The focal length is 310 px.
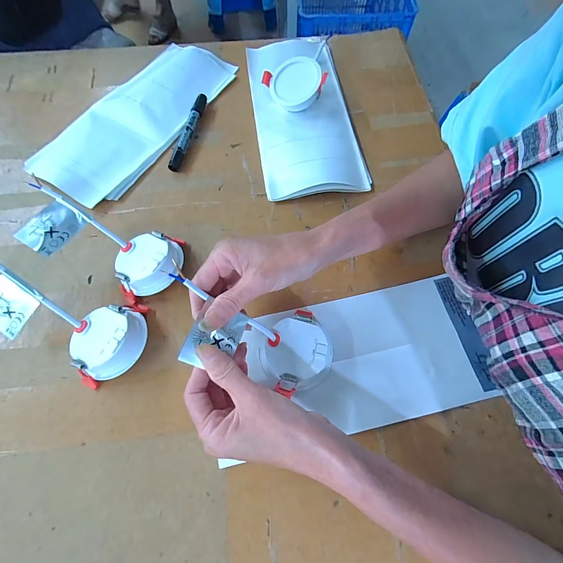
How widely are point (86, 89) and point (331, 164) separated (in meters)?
0.405

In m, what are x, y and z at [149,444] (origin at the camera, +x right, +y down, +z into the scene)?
(-0.120, 0.148, 0.284)

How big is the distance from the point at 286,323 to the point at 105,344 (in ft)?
0.555

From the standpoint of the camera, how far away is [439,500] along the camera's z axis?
0.220 metres

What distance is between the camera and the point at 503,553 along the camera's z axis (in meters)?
0.203

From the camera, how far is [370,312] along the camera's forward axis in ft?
1.102

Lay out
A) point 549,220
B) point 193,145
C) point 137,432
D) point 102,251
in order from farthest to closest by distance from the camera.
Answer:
point 193,145 → point 102,251 → point 137,432 → point 549,220

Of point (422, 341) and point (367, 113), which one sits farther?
point (367, 113)

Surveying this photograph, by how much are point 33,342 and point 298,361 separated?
0.899 feet

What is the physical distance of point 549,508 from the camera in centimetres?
26.3

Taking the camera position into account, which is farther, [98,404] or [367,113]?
[367,113]

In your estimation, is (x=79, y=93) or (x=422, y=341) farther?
(x=79, y=93)

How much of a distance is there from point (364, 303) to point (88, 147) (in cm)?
41.0

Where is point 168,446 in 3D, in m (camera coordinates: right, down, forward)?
(-0.103, 0.151, 0.284)

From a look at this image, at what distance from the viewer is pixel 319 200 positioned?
0.394 meters

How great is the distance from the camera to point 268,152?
0.419m

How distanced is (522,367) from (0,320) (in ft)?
1.421

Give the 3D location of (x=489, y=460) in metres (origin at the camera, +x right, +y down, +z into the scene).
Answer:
(0.186, 0.160, 0.279)

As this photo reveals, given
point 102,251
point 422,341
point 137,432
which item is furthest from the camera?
point 102,251

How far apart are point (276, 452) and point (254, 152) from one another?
1.210ft

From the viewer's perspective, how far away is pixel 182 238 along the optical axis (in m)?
0.372

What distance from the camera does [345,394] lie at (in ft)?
0.990

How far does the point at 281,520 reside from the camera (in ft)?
0.857
